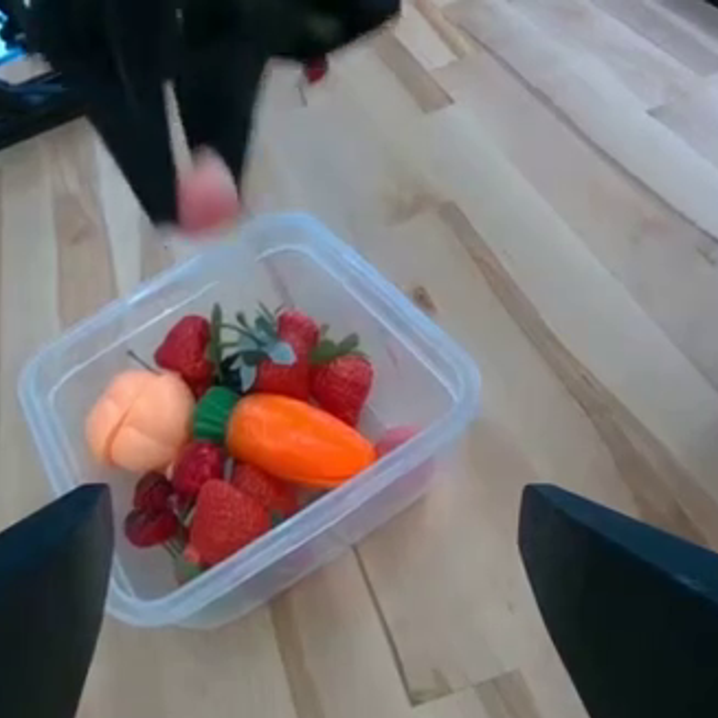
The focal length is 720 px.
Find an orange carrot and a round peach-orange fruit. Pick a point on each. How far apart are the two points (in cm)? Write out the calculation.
Orange carrot: pixel (295, 435), depth ≈ 31.9 cm
Round peach-orange fruit: pixel (137, 413), depth ≈ 34.2 cm
Gap in the image plane ≈ 7.5 cm
Depth gap = 34.2 − 31.9 = 2.3 cm
Straight-line distance = √(gap in the image plane² + depth gap²) = √(7.5² + 2.3²) = 7.8 cm
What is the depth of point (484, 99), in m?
0.492
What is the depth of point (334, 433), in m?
0.317
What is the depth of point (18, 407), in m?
0.434
